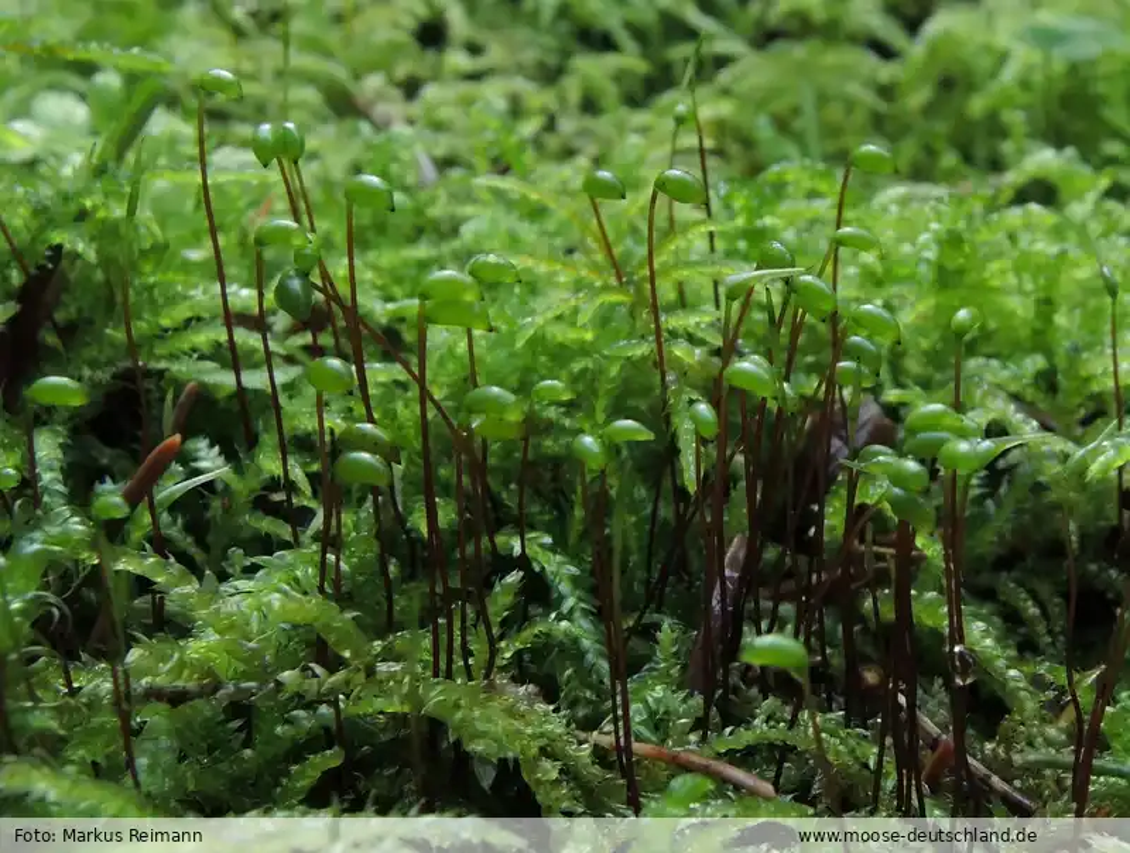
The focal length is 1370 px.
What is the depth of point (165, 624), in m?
0.069
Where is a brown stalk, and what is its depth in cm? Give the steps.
Location: (222, 278)
Endpoints: (197, 103), (247, 445)
Size in the image = sqrt((247 - 197)**2 + (445 - 103)**2) = 346 px
Real size ~ 1.9 cm
Distance from the camera = focal length * real size / size in the image = 1370 * 1.9 / 346 = 7.5 cm
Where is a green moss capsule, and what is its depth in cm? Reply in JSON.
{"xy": [777, 654], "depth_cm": 5.1}
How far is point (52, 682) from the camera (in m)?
0.062
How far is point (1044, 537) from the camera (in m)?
0.081
